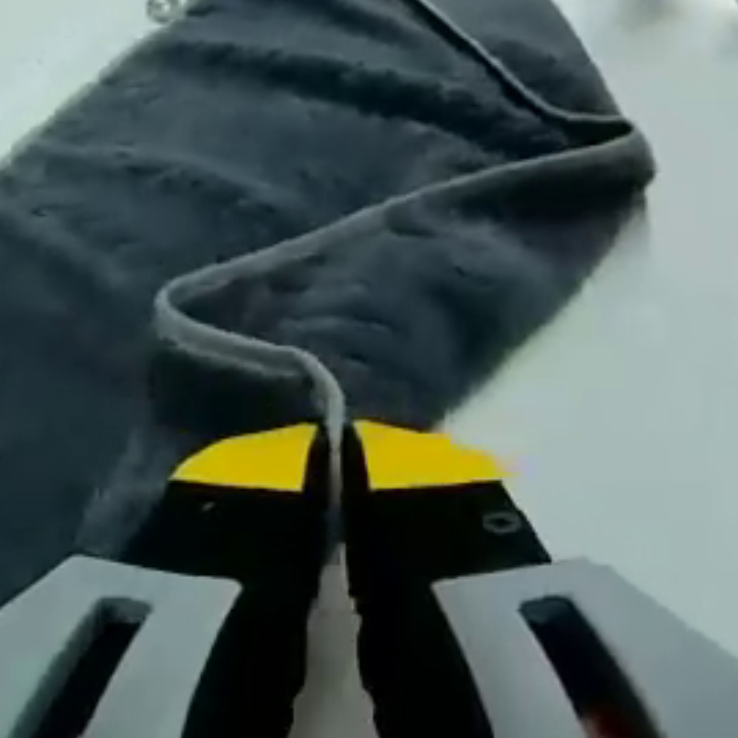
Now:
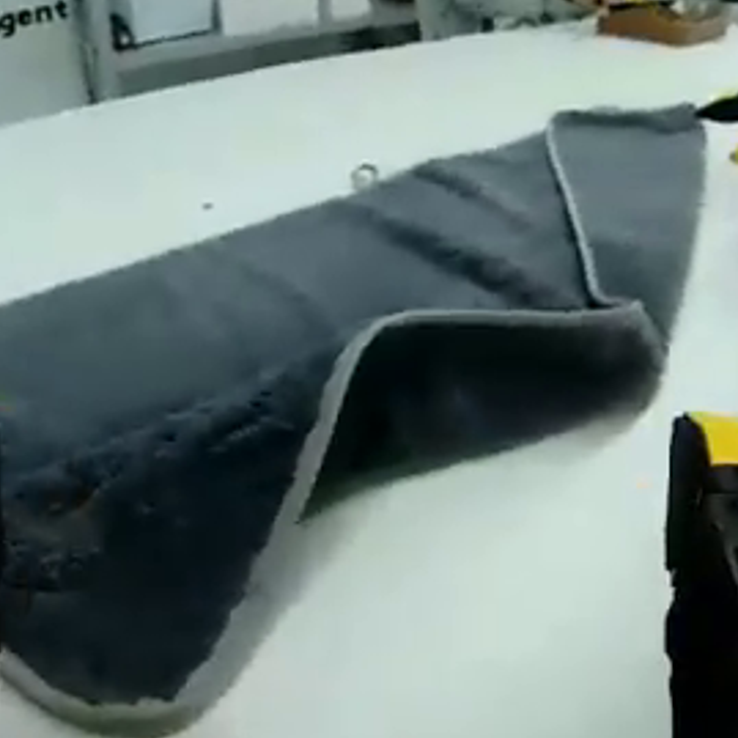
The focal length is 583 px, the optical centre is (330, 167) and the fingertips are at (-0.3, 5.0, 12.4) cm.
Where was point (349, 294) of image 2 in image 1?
[289, 171]
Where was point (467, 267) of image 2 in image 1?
[403, 101]
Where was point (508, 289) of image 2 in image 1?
[458, 118]
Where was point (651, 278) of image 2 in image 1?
[582, 85]
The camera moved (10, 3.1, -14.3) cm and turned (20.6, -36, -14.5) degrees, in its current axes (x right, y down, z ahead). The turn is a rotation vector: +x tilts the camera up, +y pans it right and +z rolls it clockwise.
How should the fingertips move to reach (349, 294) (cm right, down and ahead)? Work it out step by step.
In image 1: (289, 171)
Lens distortion: small
With the camera's turn undone = (289, 171) rotated by (-20.6, 36, 14.5) degrees = (675, 461)
Shift in x = 675 - 349 = 326 px
Pixels from centre = 675 - 330 = 345 px
Depth = (focal length * move right - pixels from centre * move ahead) / shift = (583 * 10 - 345 * (-14.3)) / 326 = (5830 - (-4933.5)) / 326 = 10763.5 / 326 = 33.0 cm
Right of the camera = (x - centre x) * depth / focal length = (349 - 330) * 33.0 / 583 = 1.1 cm
Down from the camera = (y - centre y) * depth / focal length = (294 - 167) * 33.0 / 583 = 7.2 cm
Offset = (right, down, depth) - fingertips = (1.1, 7.2, 33.0) - (-0.3, 5.0, 12.4) = (1.4, 2.2, 20.6) cm
Between the fingers? no
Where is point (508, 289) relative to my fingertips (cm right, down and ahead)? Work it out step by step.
In image 1: (458, 118)
Lens distortion: small
With the camera's turn undone = (458, 118) rotated by (-20.6, 36, 14.5) degrees = (993, 488)
Shift in x = 993 - 508 = 485 px
Pixels from centre = 993 - 330 = 663 px
Depth = (focal length * move right - pixels from centre * move ahead) / shift = (583 * 10 - 663 * (-14.3)) / 485 = (5830 - (-9480.9)) / 485 = 15310.9 / 485 = 31.6 cm
Right of the camera ≈ 10.1 cm
Down from the camera ≈ 6.9 cm
Offset = (right, down, depth) - fingertips = (10.1, 6.9, 31.6) - (-0.3, 5.0, 12.4) = (10.4, 1.9, 19.2) cm
Between the fingers? no
